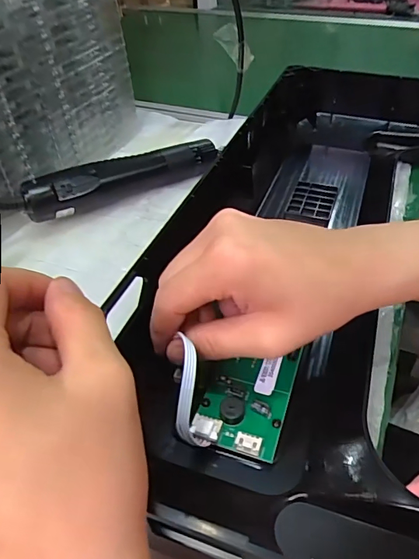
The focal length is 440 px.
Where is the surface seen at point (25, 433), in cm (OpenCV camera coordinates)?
(-5.1, 4.3, 12.2)

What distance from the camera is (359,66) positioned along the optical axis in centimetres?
104.1

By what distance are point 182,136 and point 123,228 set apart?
0.657 feet

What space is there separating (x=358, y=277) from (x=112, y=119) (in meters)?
0.398

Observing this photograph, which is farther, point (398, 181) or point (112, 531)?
point (398, 181)

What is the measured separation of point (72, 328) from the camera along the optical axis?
6.27 inches

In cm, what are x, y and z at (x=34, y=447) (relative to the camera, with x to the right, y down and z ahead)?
(-4.8, 4.6, 12.0)

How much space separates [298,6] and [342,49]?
0.676 ft

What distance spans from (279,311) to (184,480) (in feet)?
0.322

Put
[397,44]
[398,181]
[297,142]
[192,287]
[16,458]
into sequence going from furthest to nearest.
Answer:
[397,44], [297,142], [398,181], [192,287], [16,458]

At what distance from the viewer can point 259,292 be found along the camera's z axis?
0.202 meters

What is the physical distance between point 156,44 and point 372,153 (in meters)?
1.133

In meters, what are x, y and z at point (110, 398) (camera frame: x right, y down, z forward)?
(-0.031, 0.037, 0.138)

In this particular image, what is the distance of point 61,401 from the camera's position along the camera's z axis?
0.132 metres

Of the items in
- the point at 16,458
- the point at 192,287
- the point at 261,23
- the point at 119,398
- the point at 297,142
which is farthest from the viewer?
the point at 261,23

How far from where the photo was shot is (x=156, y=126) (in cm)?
56.7

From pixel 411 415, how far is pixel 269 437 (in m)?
0.631

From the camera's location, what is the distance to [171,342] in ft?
0.770

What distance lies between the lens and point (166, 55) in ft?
4.642

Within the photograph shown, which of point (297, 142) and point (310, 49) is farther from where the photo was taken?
point (310, 49)

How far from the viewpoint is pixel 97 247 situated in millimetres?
376

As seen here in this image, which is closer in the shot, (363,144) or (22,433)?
(22,433)

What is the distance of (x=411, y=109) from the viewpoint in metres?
0.478
